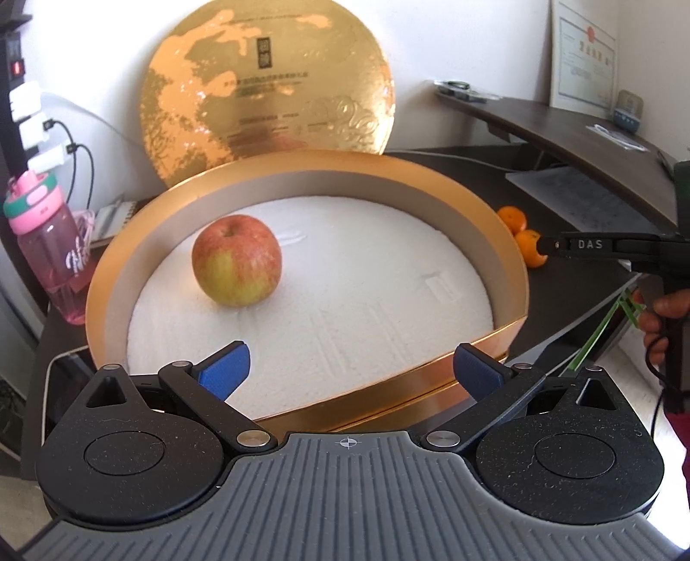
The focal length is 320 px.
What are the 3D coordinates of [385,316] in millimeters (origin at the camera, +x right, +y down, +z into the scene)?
(28, 37, 269)

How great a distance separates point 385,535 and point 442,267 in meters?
0.296

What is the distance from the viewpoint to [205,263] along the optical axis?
23.5 cm

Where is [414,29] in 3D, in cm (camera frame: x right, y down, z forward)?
(11.1, -43.3, 44.8)

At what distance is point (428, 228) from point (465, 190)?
7.3 centimetres

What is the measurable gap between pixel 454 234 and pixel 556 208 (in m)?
0.270

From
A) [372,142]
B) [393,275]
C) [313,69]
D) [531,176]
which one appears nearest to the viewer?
[393,275]

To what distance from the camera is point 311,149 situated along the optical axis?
382mm

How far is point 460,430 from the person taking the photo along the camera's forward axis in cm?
6.3

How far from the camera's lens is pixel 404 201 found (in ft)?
1.246

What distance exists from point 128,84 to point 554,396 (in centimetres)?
57.6

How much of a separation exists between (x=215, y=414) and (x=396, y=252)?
28.1 cm

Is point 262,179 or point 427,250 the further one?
point 262,179

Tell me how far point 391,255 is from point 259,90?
0.272 m

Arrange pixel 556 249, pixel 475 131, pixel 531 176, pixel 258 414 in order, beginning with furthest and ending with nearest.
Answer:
pixel 475 131 > pixel 531 176 > pixel 556 249 > pixel 258 414

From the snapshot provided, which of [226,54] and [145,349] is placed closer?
[145,349]

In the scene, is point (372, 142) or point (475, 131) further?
point (475, 131)

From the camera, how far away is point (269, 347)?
243 millimetres

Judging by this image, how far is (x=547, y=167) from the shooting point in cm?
57.8

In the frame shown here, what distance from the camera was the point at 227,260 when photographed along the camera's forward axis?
0.232m

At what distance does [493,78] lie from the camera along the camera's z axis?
1.847ft

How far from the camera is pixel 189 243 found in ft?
1.110

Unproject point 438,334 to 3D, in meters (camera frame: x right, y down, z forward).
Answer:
(0.071, 0.051, 0.256)
